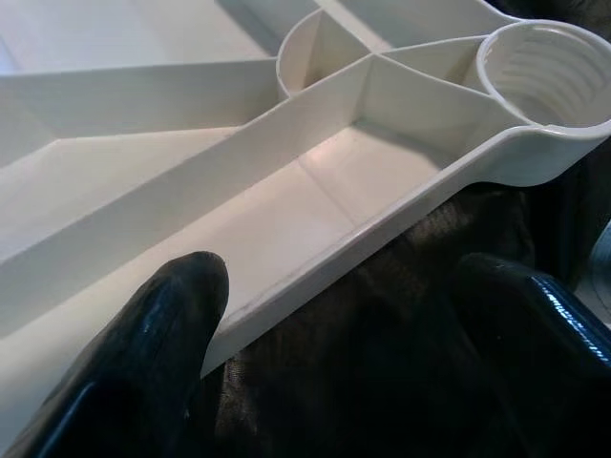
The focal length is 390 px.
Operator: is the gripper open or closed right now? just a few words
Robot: it's open
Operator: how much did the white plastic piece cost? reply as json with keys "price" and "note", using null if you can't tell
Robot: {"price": null, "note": "can't tell the price from the photo"}
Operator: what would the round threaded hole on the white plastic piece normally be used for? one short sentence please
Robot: it's for screwing another threaded part into.
Operator: Let me know the depth of the surface at (341, 357).
Robot: roughly 4.7 inches
Operator: Estimate how far the empty socket seen at (544, 62) lies from the surface at (337, 257) in the physical scene.
Robot: roughly 4.6 inches
